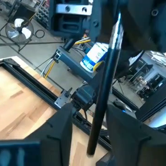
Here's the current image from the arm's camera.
Q: In the wrist camera image, what side-to-side and up-down translation aligns the tool tip with the thin dark makeup brush at [106, 79]? Roughly is fine. Say it as you would aloud.
A: Right: zero inches, then up: one inch
